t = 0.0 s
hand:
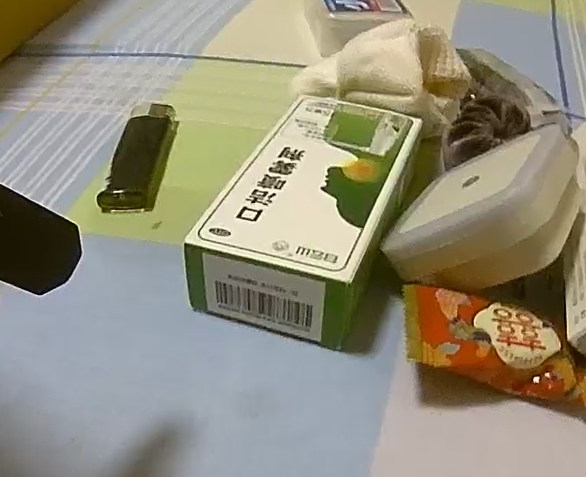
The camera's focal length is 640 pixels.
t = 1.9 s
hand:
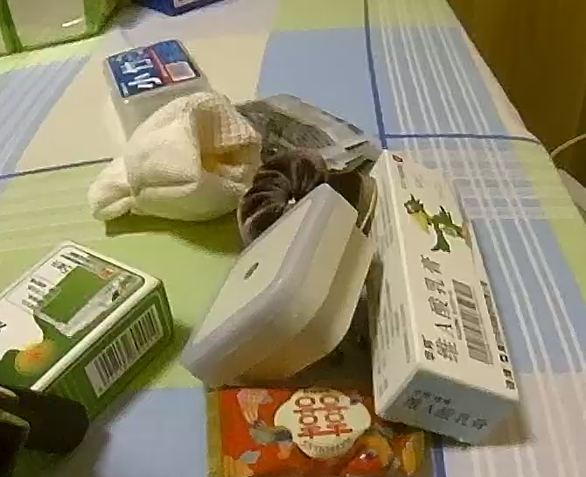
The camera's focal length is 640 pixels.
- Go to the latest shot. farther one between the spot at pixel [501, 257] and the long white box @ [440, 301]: the spot at pixel [501, 257]
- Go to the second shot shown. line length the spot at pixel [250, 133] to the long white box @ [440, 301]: 13.7 cm
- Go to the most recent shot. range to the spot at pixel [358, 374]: 22.1 cm
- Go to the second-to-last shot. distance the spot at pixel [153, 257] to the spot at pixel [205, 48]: 20.1 cm
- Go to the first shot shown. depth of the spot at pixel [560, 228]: 20.3 cm
